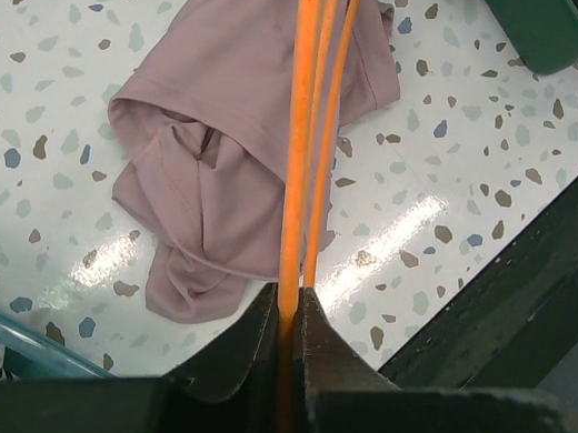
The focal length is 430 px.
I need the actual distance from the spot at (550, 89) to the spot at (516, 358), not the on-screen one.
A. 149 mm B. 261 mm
B. 261 mm
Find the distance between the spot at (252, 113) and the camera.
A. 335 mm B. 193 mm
A. 335 mm
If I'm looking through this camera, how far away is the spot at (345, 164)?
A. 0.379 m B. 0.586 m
A. 0.379 m
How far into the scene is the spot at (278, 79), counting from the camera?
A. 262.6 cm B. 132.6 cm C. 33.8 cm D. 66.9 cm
C. 33.8 cm
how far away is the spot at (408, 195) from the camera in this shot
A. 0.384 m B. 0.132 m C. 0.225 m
A. 0.384 m
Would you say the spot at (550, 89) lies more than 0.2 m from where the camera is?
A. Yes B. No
A. Yes
